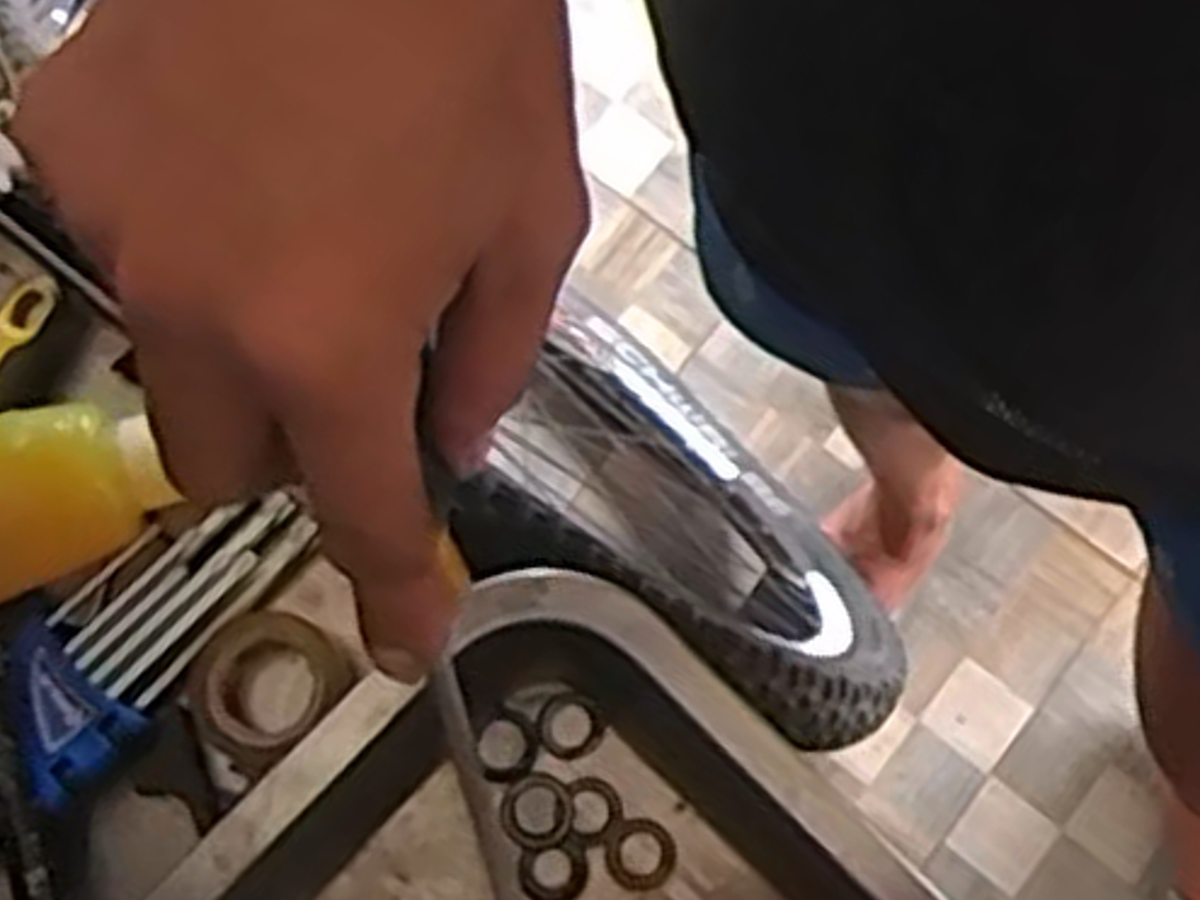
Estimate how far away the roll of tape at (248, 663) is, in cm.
45.2
